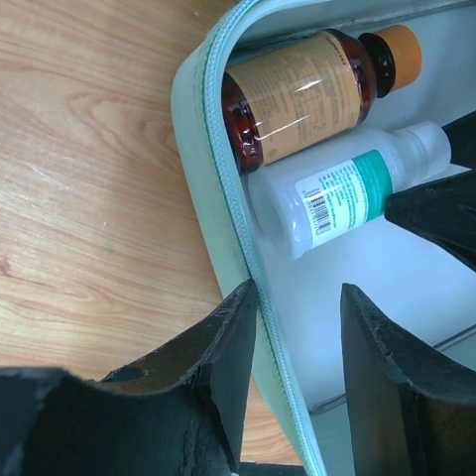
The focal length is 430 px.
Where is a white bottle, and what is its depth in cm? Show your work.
Location: (319, 192)
Edges: (331, 139), (371, 218)
Apparent size = √((371 − 331)² + (218 − 139)²) = 89 px
True size ≈ 4.0 cm
Distance from the camera = focal length × true size ÷ apparent size = 430 × 4.0 ÷ 89 = 19.3 cm
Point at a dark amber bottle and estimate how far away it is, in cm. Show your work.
Location: (301, 91)
Edges: (299, 40), (339, 132)
Apparent size = √((339 − 299)² + (132 − 40)²) = 100 px
True size ≈ 4.1 cm
Distance from the camera = focal length × true size ÷ apparent size = 430 × 4.1 ÷ 100 = 17.6 cm
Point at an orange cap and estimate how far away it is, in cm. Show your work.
Location: (404, 45)
Edges: (393, 26), (410, 82)
Apparent size = √((410 − 393)² + (82 − 26)²) = 59 px
True size ≈ 2.6 cm
Distance from the camera = focal length × true size ÷ apparent size = 430 × 2.6 ÷ 59 = 18.9 cm
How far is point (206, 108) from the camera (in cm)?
12.8
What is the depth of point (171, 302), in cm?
22.2
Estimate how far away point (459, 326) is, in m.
0.291
